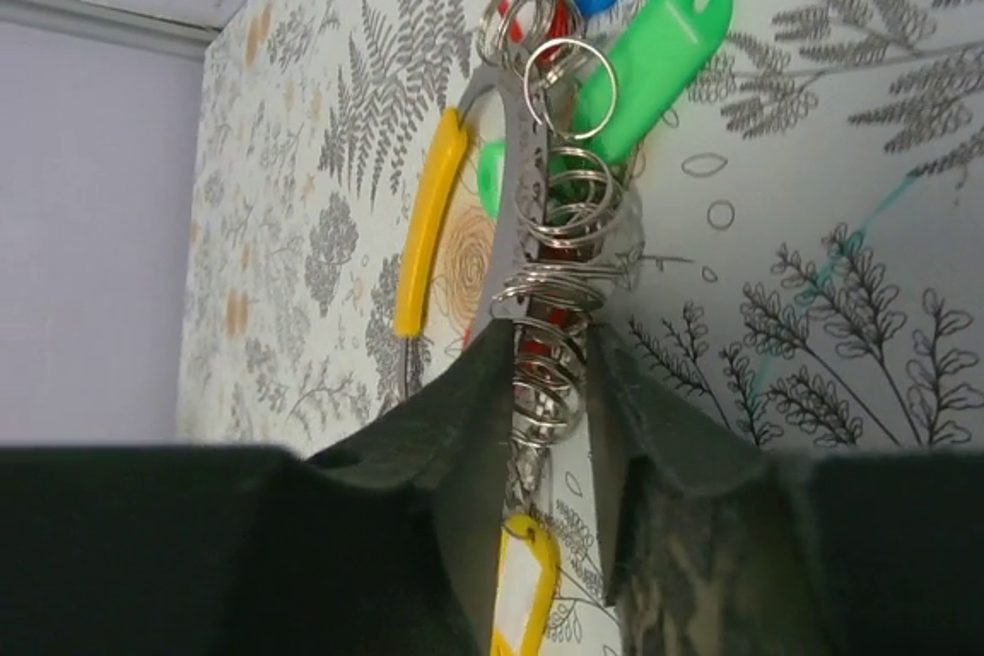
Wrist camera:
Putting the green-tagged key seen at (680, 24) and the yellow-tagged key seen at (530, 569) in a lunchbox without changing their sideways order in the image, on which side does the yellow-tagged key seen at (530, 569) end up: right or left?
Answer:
left
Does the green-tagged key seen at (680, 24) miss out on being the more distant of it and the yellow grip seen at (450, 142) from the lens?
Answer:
yes
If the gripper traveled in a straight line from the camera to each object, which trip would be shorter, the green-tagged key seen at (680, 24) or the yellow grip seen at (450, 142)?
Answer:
the green-tagged key
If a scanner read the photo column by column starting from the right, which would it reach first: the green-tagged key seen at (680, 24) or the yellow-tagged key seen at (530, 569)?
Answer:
the green-tagged key
